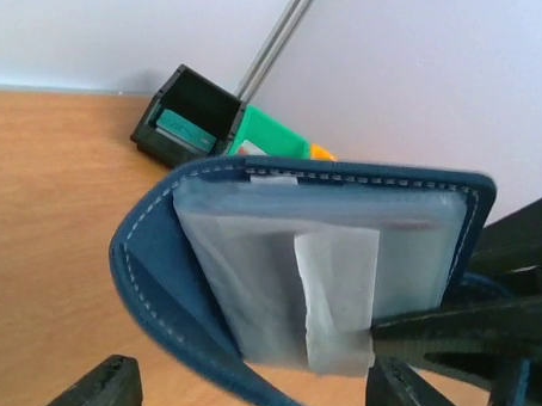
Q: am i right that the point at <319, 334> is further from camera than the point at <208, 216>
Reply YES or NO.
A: YES
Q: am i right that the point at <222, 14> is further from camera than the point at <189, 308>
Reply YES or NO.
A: YES
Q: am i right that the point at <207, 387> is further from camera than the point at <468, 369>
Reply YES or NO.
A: YES
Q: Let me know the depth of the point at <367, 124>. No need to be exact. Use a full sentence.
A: In camera coordinates, the point at <367, 124> has a depth of 0.84 m.
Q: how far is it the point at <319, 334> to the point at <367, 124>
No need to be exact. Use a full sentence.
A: The segment joining the point at <319, 334> and the point at <367, 124> has a length of 0.75 m.
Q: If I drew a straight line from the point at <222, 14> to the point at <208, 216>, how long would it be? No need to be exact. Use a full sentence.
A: The distance from the point at <222, 14> to the point at <208, 216> is 0.75 m.
